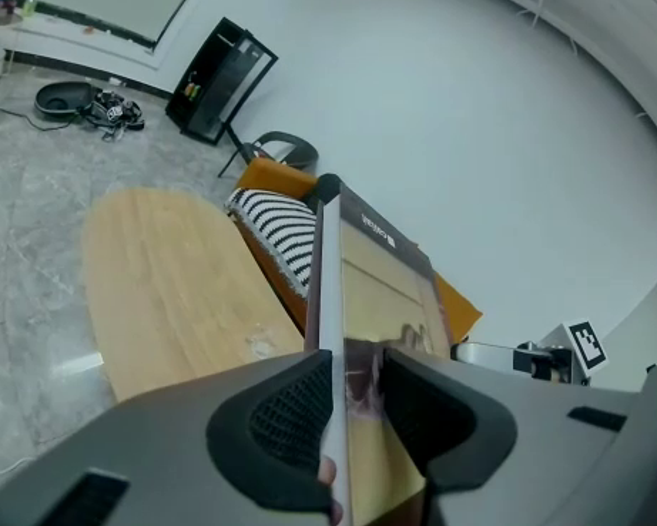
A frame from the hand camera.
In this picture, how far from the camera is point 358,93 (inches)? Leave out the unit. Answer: 58.9
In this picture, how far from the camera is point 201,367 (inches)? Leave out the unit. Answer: 17.7
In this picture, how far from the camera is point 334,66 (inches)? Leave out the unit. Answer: 61.8
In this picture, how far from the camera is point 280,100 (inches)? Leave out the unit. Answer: 76.1
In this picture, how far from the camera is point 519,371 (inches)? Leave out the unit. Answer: 5.6
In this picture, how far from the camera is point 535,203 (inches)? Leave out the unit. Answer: 38.5
